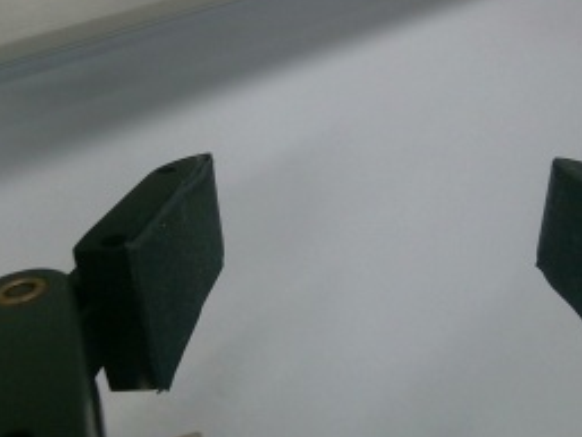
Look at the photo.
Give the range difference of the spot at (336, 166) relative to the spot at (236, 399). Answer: Approx. 4.7cm
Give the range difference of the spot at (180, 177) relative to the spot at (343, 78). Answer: Approx. -14.3cm
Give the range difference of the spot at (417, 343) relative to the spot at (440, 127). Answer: Approx. -4.8cm
